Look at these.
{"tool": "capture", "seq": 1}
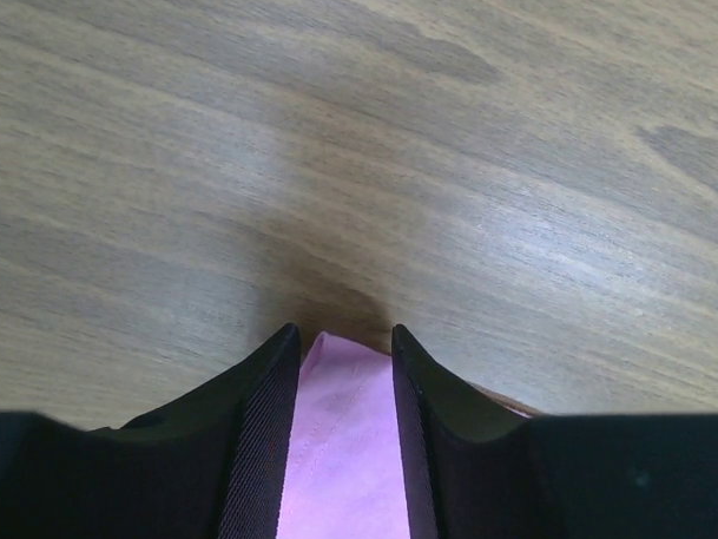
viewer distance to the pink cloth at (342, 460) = 16.6 centimetres
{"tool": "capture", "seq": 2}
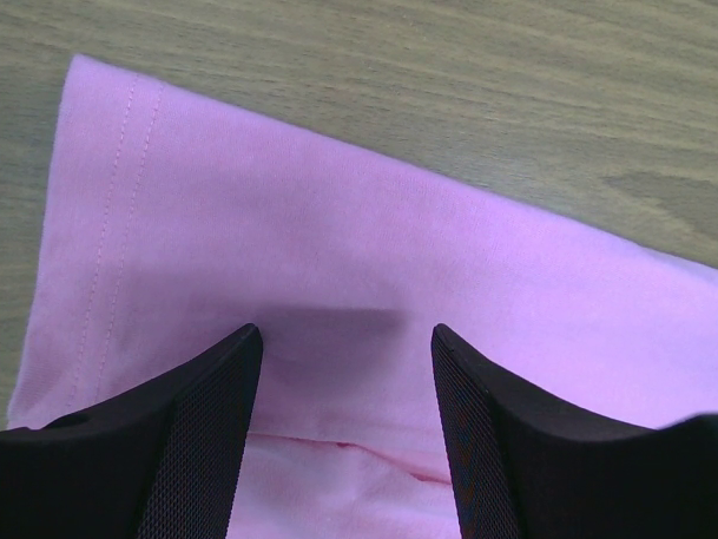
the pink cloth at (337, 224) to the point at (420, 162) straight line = 3.6 centimetres
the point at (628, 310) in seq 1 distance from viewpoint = 16.0 centimetres
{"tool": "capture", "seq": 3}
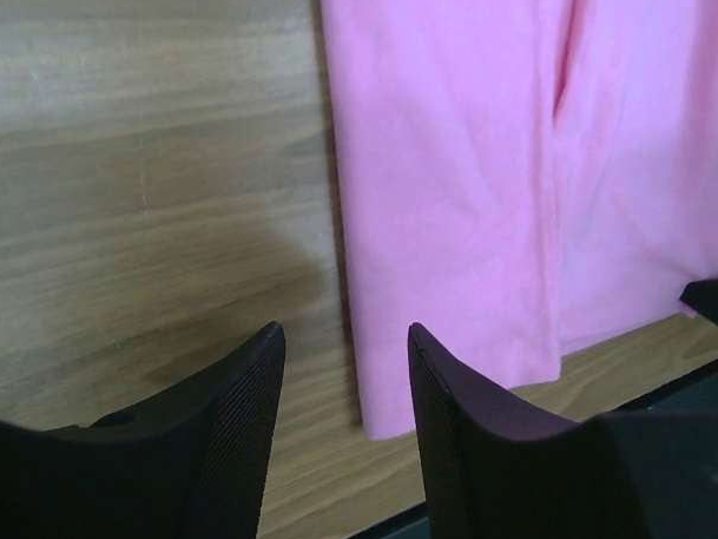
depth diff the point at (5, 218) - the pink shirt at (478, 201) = -6.5 centimetres
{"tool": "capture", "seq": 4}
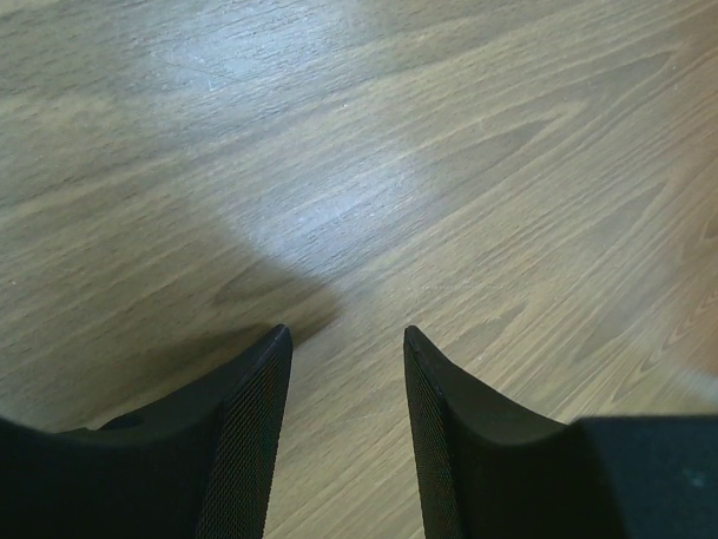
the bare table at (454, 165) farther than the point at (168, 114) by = 5.8 centimetres
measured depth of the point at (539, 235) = 21.7 centimetres
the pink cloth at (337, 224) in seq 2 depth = 15.4 centimetres
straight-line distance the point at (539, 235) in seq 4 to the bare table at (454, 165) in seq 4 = 6.9 centimetres
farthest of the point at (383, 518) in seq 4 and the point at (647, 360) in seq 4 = the point at (647, 360) in seq 4
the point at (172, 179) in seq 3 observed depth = 14.9 centimetres
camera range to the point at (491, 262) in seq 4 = 20.2 centimetres
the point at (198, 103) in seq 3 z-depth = 14.6 centimetres
